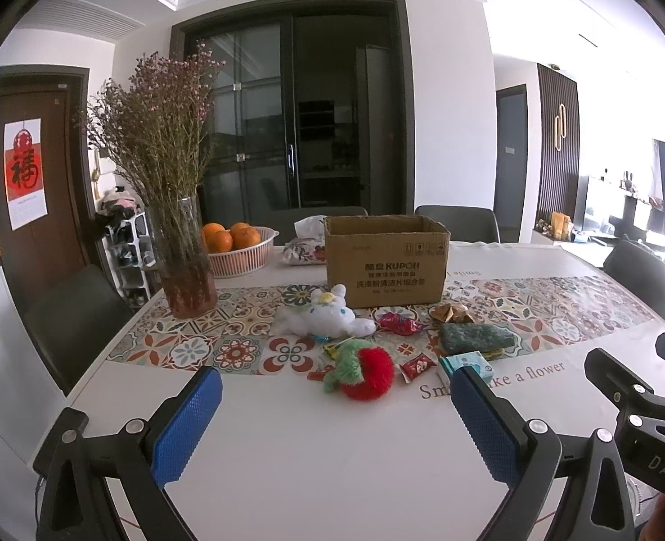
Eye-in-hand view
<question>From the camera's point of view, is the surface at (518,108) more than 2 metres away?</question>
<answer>yes</answer>
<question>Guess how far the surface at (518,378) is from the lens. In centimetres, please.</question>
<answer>32.9 centimetres from the camera.</answer>
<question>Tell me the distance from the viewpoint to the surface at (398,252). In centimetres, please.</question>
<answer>Roughly 49.1 centimetres from the viewpoint.</answer>
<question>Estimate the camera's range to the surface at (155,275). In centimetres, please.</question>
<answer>The depth is 164.4 centimetres.</answer>
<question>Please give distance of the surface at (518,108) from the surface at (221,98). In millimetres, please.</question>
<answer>Roughly 3260 millimetres.</answer>
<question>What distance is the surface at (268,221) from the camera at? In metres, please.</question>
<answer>I'd say 0.928 metres.</answer>
